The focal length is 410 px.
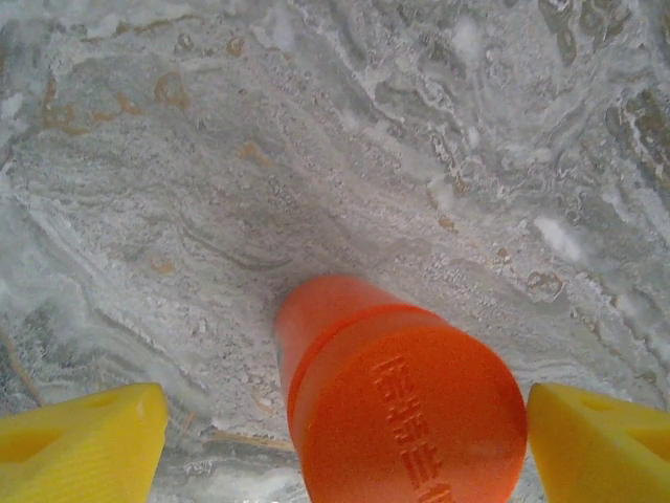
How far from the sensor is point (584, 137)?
0.216 m

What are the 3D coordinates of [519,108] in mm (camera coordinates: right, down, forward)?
(91, -73, 208)

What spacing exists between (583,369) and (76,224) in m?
0.258

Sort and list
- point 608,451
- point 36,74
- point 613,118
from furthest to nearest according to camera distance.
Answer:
point 613,118 > point 36,74 > point 608,451

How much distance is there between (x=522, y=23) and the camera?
0.677ft

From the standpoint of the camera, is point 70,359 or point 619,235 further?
point 619,235

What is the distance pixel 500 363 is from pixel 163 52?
0.177m

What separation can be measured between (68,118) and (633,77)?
27.9 cm

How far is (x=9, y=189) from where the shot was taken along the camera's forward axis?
164 mm

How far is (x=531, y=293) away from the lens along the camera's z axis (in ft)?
0.697

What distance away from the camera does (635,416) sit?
0.071m

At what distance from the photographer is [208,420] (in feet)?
0.599

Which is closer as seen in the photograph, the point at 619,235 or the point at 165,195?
the point at 165,195

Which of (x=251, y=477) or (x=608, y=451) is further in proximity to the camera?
(x=251, y=477)

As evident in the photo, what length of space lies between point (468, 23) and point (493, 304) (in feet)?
0.459

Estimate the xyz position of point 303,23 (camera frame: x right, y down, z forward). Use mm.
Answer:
(-17, -103, 185)

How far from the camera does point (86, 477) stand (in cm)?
6.6

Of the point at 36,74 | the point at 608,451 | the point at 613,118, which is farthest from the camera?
the point at 613,118

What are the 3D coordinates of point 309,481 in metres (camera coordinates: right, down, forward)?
(-0.006, 0.047, 0.084)

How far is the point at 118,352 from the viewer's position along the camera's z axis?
174 mm

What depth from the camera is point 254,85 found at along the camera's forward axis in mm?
182

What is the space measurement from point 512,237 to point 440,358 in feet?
0.467

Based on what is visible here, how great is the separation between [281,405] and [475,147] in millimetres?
155
